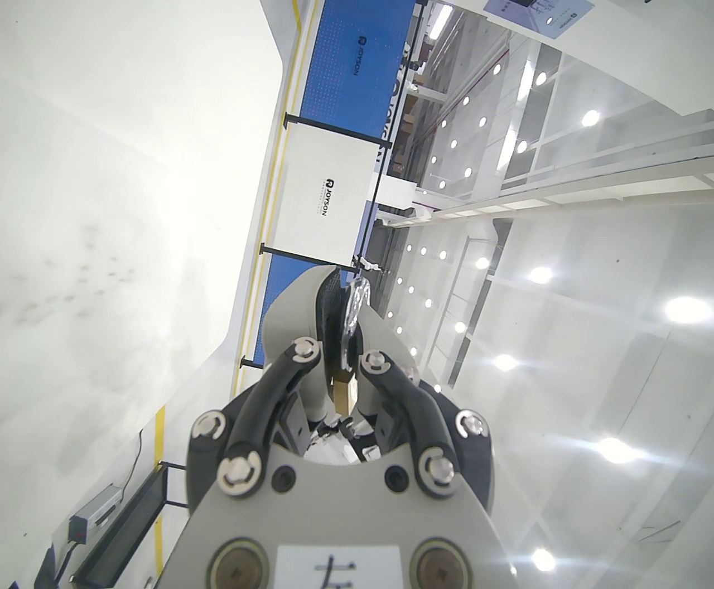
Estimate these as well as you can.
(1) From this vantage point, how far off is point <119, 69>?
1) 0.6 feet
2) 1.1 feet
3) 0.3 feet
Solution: 1) 0.6 feet
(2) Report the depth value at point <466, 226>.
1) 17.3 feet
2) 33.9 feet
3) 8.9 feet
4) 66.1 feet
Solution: 2) 33.9 feet
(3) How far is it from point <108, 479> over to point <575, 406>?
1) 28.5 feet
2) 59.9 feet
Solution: 1) 28.5 feet
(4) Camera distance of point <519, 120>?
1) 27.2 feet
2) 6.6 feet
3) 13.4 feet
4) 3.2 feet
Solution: 1) 27.2 feet
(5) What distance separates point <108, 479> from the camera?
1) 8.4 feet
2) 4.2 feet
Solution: 2) 4.2 feet
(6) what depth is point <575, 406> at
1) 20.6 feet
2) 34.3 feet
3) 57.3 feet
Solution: 1) 20.6 feet
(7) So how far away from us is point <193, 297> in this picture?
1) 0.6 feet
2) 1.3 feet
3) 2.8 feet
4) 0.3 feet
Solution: 2) 1.3 feet
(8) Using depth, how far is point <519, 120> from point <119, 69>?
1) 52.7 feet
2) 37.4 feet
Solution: 2) 37.4 feet
